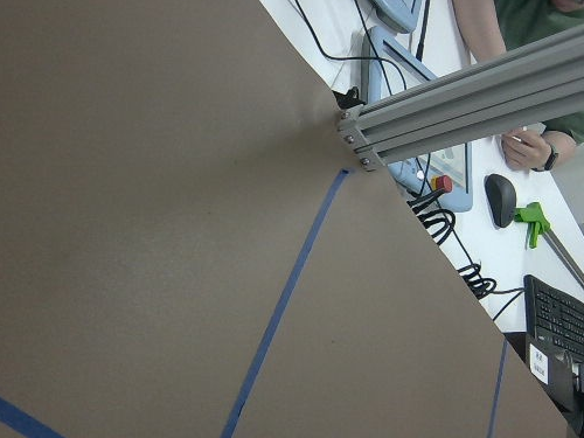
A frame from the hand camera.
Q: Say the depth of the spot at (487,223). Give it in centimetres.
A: Close to 105.4cm.
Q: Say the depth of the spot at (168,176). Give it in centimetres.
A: Close to 40.0cm.
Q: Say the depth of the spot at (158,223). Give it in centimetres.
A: Close to 38.6cm.
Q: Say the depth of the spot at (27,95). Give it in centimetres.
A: Close to 33.2cm.
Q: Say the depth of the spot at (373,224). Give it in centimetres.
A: Close to 58.6cm.
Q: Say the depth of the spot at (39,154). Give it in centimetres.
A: Close to 33.1cm.
